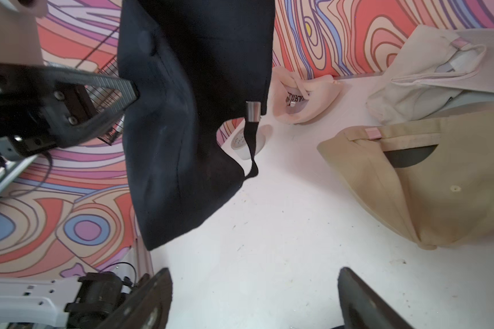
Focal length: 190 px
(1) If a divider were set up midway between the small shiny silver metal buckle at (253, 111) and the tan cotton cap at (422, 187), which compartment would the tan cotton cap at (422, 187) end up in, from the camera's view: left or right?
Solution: right
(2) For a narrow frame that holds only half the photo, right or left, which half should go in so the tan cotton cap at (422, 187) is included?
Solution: right
